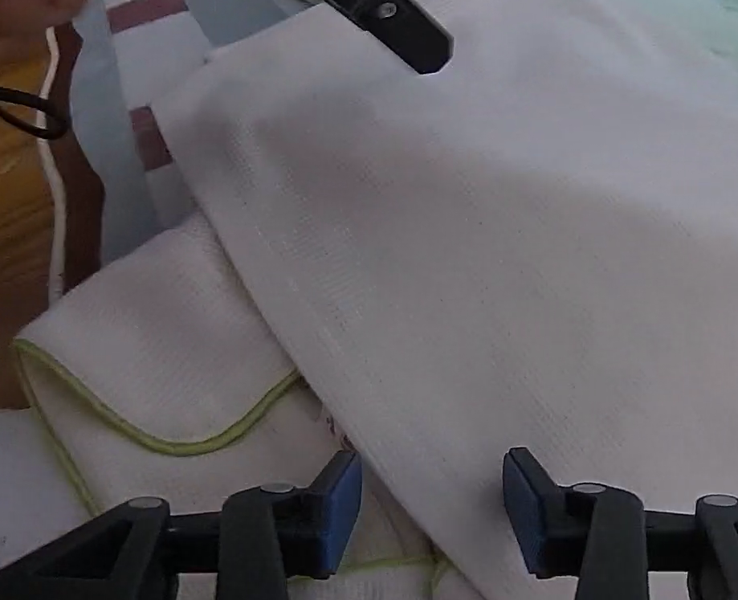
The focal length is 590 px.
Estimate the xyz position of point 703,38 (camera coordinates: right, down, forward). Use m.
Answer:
(0.246, -0.203, 0.374)

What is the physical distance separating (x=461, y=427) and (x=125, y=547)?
0.122 m

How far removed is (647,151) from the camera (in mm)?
258

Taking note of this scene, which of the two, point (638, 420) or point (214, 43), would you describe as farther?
point (214, 43)

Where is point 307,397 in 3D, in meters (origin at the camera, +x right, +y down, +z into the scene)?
(-0.021, 0.032, 0.201)

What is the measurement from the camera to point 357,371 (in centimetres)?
20.0

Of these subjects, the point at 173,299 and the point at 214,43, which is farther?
the point at 214,43

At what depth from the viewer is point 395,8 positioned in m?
0.177

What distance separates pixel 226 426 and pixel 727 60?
40.7 centimetres

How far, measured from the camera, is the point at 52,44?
46.0cm

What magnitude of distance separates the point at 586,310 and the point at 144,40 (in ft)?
1.323

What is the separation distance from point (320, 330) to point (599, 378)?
9.7cm

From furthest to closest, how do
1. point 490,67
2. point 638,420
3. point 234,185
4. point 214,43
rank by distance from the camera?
point 214,43, point 490,67, point 234,185, point 638,420

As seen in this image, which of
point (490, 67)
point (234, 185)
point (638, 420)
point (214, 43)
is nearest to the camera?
point (638, 420)

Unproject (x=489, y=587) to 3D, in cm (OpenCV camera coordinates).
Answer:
(3.1, 7.6, 14.4)

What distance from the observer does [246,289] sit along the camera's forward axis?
22.1 cm

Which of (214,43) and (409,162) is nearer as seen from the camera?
(409,162)

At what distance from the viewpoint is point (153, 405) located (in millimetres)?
196

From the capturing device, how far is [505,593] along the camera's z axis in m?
0.142

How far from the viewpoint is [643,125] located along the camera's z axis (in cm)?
27.1

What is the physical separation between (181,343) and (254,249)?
45mm

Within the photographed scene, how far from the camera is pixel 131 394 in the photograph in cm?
19.9

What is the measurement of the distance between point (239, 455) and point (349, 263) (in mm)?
80
